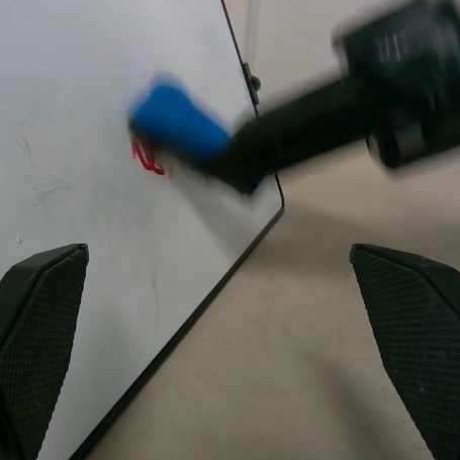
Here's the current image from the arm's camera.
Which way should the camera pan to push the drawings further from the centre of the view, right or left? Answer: right
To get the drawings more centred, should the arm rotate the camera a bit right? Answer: no
